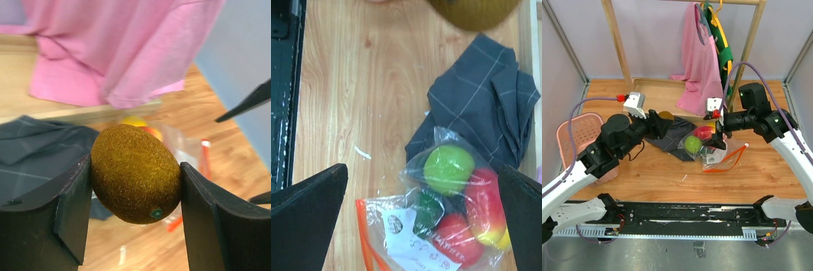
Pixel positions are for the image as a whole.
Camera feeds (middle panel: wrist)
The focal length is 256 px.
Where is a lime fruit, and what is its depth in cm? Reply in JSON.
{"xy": [448, 169], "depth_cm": 37.1}
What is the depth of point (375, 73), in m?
0.471
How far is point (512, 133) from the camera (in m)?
0.452
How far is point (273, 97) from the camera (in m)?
0.429
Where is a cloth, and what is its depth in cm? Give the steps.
Location: (480, 100)
Opposite edges: (428, 91), (530, 132)
Span in pixels = sqrt((530 - 428)^2 + (132 - 91)^2) = 110 px
Real span: about 19.8 cm
Depth = focal length * real span / span in pixels = 256 * 19.8 / 110 = 46.1 cm
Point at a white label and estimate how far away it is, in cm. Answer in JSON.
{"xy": [416, 244], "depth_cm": 32.4}
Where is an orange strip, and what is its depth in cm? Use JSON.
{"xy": [367, 247], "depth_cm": 33.5}
